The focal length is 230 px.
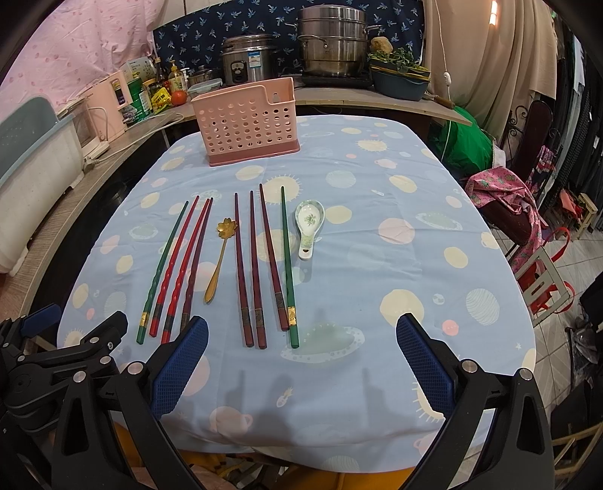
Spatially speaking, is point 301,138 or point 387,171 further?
point 301,138

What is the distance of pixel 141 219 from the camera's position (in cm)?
33.5

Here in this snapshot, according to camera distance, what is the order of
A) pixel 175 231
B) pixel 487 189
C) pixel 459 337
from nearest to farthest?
pixel 459 337 < pixel 175 231 < pixel 487 189

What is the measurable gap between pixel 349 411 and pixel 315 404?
0.029 m

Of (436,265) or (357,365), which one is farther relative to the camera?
(436,265)

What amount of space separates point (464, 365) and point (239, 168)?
424mm

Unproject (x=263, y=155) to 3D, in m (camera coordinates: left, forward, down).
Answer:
(0.075, 0.414, -0.186)

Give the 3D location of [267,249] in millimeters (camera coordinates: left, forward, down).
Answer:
(42, 272, -4)

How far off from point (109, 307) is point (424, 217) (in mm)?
448

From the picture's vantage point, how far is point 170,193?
1.216 feet

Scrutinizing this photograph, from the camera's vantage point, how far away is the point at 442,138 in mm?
767

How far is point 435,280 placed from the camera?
22.7cm

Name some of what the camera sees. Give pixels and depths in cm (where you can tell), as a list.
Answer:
- steel steamer pot (332, 40)
- tomato (179, 97): 73.0 cm
- rice cooker (247, 58): 67.5 cm

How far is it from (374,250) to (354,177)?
150 millimetres

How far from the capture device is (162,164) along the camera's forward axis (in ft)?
1.528

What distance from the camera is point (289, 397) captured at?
0.168 metres

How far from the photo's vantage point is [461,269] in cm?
23.2

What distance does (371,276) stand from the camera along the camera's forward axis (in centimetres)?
23.9
